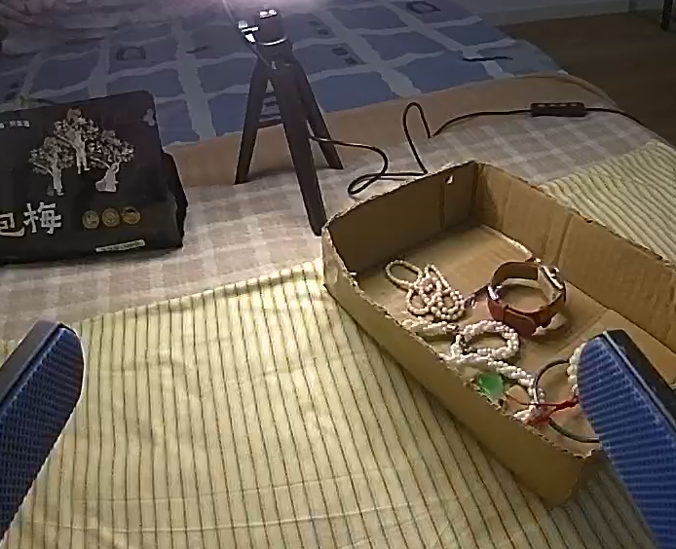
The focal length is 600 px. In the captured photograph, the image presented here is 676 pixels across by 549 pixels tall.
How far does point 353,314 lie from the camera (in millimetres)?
449

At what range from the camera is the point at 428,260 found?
0.493 m

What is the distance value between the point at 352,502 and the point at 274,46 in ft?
1.222

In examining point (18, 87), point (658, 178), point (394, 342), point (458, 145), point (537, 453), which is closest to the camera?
point (537, 453)

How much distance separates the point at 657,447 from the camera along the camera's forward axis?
84 millimetres

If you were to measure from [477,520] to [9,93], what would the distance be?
3.294 ft

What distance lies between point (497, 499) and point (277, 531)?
12.9cm

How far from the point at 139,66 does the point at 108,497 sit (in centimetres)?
79.7

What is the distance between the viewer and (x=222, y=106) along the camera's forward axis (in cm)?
80.2

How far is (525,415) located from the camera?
1.183 ft

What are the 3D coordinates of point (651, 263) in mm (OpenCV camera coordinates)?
(224, 0, 392)

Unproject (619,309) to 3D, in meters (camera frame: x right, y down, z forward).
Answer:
(0.215, 0.034, 0.428)

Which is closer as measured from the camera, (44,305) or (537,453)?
(537,453)

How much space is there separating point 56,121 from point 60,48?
75.9cm

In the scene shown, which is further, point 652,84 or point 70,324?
point 652,84

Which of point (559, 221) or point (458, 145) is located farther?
point (458, 145)

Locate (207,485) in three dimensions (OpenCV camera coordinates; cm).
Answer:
(-7.9, 13.5, 35.5)

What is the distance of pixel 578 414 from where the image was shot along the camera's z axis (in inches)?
14.36

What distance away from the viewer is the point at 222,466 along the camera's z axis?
0.367 meters

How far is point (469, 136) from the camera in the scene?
660 millimetres

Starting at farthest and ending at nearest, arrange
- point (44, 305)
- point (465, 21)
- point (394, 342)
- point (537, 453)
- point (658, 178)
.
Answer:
point (465, 21), point (658, 178), point (44, 305), point (394, 342), point (537, 453)

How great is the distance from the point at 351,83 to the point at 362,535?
26.13 inches

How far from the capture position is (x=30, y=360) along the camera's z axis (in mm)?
92
